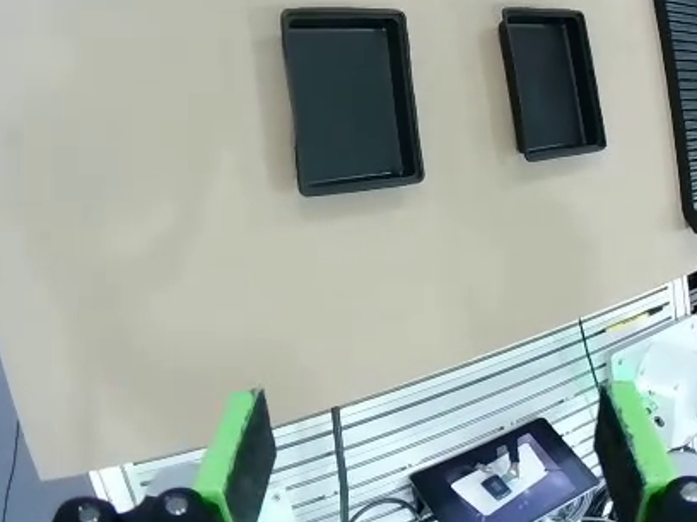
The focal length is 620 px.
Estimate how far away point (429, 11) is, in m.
0.697
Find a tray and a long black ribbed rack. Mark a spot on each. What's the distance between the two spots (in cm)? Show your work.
Tray: at (349, 60), depth ≈ 64.3 cm
Long black ribbed rack: at (694, 29), depth ≈ 91.6 cm
Offset in the image plane ≈ 53.3 cm
Depth offset = 91.6 - 64.3 = 27.3 cm
Distance = sqrt(offset in the image plane^2 + depth offset^2) = sqrt(53.3^2 + 27.3^2) = 59.9 cm
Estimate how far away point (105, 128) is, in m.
0.519
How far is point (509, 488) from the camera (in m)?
0.814
